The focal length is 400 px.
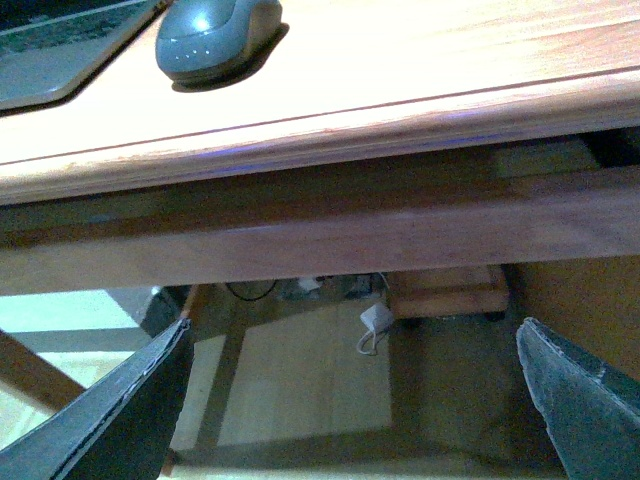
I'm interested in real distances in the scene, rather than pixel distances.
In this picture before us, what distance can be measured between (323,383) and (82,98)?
80.0 cm

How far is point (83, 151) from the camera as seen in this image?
0.618 ft

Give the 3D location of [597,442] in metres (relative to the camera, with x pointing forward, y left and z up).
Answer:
(0.076, -0.054, -0.038)

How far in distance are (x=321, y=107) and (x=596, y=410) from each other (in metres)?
0.14

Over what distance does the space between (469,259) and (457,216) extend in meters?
0.03

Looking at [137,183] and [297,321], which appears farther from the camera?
[297,321]

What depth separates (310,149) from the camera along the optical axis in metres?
0.17

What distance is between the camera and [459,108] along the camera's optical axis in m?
0.15

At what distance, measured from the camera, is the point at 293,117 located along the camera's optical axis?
0.17m

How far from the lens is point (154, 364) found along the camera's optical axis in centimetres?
8.0

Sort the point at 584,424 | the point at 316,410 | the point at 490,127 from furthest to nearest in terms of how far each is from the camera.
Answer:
1. the point at 316,410
2. the point at 490,127
3. the point at 584,424

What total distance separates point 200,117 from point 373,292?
2.933 ft

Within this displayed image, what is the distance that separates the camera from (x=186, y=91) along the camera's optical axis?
0.712 feet

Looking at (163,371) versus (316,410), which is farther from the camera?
(316,410)

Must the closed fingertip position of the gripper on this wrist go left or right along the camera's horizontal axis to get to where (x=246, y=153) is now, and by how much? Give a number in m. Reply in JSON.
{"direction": "left", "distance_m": 0.039}

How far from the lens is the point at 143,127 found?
0.638ft

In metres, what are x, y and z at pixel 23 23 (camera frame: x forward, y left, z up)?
(0.383, 0.287, 0.214)

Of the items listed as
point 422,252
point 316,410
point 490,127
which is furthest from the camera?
point 316,410

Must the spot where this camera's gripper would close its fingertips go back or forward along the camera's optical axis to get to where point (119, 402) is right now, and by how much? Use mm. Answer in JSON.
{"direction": "back", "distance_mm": 31}

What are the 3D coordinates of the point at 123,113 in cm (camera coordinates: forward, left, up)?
(21.1, 10.5, 7.0)

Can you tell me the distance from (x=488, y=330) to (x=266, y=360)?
0.53 metres

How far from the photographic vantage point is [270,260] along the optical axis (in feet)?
0.70

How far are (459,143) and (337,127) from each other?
49 millimetres

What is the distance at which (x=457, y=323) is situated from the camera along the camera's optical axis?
94.0 centimetres

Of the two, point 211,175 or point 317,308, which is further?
point 317,308

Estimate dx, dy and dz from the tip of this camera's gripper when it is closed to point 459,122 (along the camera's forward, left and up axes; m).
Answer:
(0.052, -0.046, 0.069)

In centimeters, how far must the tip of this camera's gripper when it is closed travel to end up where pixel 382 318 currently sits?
90.8
